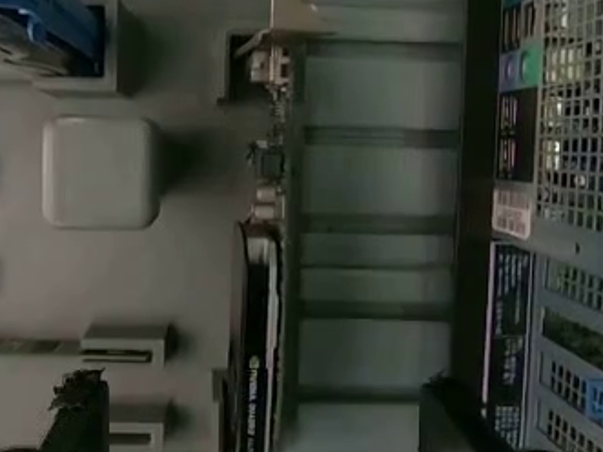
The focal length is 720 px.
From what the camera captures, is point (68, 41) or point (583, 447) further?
point (583, 447)

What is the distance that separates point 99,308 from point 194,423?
0.07m

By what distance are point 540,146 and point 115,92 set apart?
0.542ft

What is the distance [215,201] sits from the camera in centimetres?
32.1

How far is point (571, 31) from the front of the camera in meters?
0.26

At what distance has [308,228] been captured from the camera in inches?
13.06

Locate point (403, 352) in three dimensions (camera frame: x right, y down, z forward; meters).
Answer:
(0.046, 0.058, 0.343)

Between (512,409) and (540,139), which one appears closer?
(540,139)

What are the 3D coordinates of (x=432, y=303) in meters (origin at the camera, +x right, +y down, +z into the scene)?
(0.059, 0.035, 0.341)

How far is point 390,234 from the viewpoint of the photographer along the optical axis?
13.20 inches

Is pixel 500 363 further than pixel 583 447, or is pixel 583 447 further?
pixel 500 363

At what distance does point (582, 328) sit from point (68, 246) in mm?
211

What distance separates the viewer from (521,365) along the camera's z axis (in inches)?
13.03

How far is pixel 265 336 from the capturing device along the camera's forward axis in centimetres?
25.2

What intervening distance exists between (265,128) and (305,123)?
19 mm

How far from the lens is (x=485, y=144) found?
319 mm

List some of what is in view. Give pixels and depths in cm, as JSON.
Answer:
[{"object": "gpu", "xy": [261, 319], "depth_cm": 25.1}]

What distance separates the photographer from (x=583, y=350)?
10.82 inches
